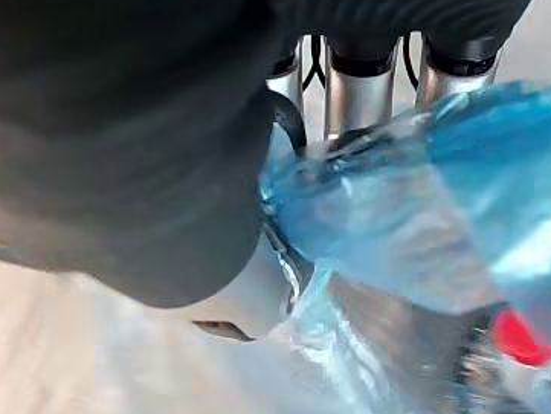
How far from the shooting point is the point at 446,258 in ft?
0.35

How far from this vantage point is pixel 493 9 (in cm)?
9.0

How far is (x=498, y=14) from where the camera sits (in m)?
0.09

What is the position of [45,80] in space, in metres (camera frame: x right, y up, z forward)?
(-0.023, 0.013, 0.049)

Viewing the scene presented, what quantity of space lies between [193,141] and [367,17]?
0.153 feet

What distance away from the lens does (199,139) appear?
0.202ft

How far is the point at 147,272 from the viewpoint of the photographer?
7.6 centimetres

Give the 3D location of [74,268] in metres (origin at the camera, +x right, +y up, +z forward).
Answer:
(-0.030, -0.009, 0.074)

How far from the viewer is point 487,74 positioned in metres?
0.12

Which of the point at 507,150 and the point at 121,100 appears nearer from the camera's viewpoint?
the point at 121,100

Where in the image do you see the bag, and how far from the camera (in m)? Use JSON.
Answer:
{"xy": [492, 191], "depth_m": 0.115}

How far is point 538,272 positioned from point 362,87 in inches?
2.58

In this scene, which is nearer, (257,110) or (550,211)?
(257,110)

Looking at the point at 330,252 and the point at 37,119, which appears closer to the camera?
the point at 37,119

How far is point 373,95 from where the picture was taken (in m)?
0.13

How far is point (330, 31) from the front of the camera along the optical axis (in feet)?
0.29

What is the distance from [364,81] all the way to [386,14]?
40 millimetres

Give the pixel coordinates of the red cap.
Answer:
(519,338)

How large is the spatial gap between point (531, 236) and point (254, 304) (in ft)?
0.23
